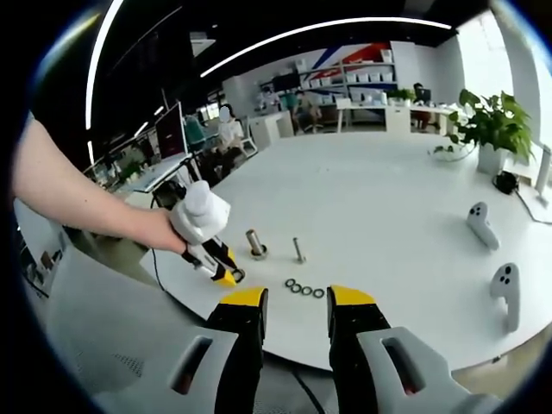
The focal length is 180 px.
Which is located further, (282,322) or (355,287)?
(355,287)

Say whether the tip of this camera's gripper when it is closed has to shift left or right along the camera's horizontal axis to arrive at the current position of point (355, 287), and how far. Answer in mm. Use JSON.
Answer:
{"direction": "right", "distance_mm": 94}

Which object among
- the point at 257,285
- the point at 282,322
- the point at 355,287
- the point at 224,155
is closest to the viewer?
the point at 282,322

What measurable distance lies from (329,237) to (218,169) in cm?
225.8

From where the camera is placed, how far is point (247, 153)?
92.89 inches

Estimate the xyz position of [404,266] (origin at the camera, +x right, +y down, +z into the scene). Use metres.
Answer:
(0.200, 0.105, 0.263)

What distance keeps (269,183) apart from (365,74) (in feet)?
16.43

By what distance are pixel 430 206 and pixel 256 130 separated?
11.731 ft

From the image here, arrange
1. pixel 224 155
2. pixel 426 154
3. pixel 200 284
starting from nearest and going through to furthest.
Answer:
pixel 200 284
pixel 426 154
pixel 224 155

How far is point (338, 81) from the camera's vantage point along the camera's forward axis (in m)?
4.10

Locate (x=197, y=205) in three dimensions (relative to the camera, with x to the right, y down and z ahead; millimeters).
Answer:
(-113, -2, 202)

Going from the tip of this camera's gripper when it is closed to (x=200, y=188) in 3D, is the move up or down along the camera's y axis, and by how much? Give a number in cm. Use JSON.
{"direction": "up", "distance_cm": 7.9}

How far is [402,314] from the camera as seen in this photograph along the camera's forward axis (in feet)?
0.65

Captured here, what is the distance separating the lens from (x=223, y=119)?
231.9cm

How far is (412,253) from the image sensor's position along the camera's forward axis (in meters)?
0.28

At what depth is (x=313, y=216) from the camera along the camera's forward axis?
0.45 meters

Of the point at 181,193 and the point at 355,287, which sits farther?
the point at 355,287

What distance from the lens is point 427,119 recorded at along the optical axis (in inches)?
102.83

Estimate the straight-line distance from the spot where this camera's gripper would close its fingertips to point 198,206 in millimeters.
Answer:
153

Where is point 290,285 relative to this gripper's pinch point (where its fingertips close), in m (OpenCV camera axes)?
(-0.012, 0.081, 0.169)

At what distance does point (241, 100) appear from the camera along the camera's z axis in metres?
4.88

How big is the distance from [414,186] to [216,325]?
559 mm

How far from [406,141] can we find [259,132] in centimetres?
313.1

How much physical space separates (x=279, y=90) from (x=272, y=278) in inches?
166.22

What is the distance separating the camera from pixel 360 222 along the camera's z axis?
0.39 m

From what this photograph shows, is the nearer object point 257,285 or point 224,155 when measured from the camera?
point 257,285

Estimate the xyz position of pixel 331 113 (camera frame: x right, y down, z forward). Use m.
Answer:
(1.153, -2.636, 4.578)
